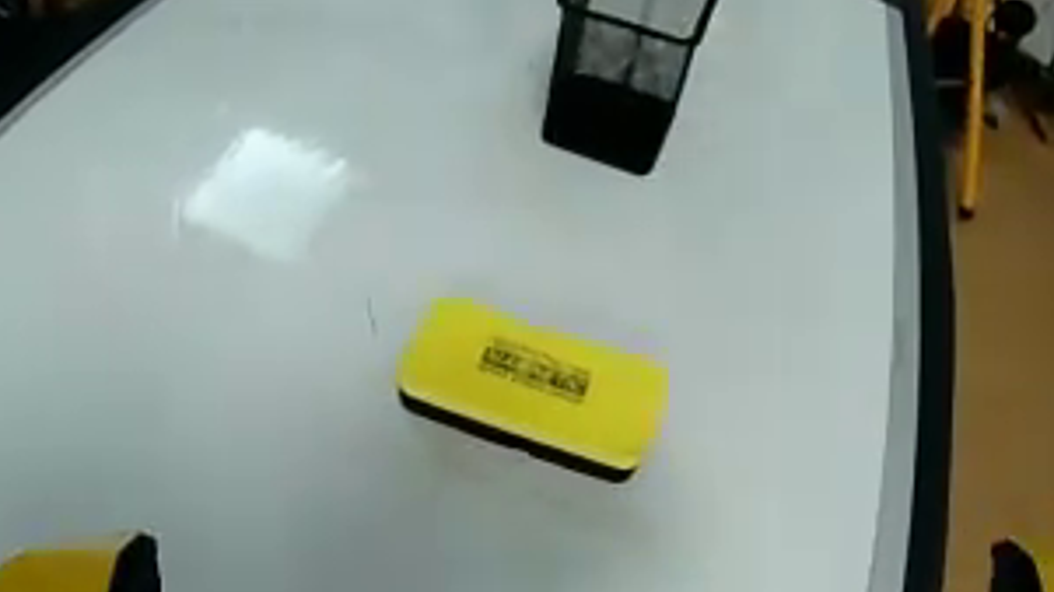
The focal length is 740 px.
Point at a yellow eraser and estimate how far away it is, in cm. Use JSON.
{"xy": [562, 397], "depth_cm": 29.9}
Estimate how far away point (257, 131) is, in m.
0.415
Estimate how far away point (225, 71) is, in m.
0.447
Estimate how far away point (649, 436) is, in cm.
29.2
